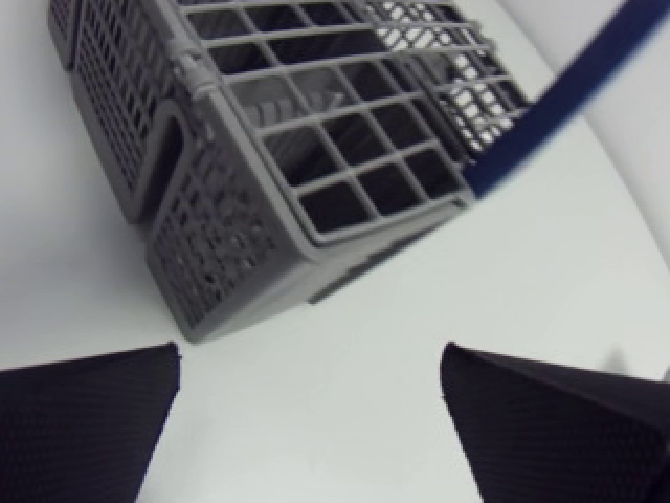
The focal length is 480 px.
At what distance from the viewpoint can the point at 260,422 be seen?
20.1 centimetres

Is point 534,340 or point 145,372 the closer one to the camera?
point 145,372

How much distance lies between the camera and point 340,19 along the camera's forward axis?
147 mm

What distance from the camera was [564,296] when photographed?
1.166ft

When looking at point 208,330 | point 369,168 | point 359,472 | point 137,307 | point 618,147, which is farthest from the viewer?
point 618,147

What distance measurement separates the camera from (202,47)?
0.110 m

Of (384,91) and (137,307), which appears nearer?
(384,91)

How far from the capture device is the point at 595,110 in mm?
540

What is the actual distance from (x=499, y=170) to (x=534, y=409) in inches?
3.16

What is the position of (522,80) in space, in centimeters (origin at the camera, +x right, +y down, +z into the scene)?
(21.0, -18.7, 47.7)

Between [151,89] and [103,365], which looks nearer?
[103,365]

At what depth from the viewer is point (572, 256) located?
0.386m

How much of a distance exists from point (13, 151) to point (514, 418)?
0.745ft

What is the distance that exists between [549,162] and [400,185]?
0.362 meters

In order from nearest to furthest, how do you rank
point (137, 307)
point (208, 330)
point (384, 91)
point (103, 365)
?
point (103, 365), point (384, 91), point (208, 330), point (137, 307)

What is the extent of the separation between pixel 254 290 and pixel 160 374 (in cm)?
4.0

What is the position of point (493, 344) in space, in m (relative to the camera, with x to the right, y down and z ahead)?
(0.102, 0.060, 0.292)

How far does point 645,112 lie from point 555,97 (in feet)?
1.727

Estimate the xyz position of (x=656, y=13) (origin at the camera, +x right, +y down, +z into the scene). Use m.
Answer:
(0.070, -0.050, 0.076)

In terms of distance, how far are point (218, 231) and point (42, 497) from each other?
0.296 feet

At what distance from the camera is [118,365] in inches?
3.04

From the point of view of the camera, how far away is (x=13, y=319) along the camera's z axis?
0.162 metres

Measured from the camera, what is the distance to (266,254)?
0.377 feet
